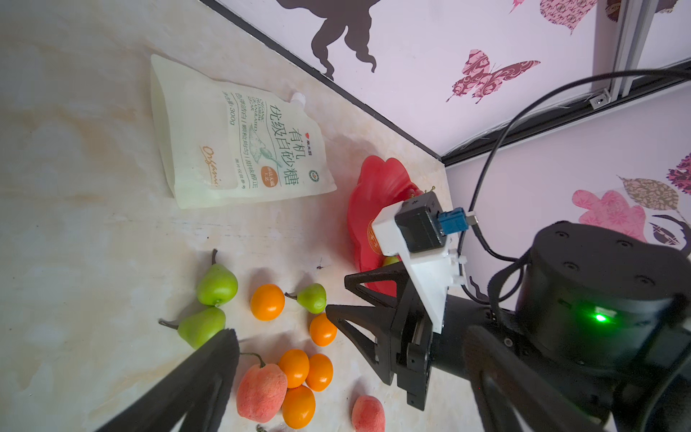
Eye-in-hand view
To line up with the gripper, the fruit bowl at pixel <385, 186> should be shifted sideways, as seen in the image, to the left.
the location of the fruit bowl at pixel <385, 186> relative to the white pouch at pixel <241, 143>, in camera left/right, up/down, forward/back: 18.8 centimeters right, 3.1 centimeters down and 19.0 centimeters forward
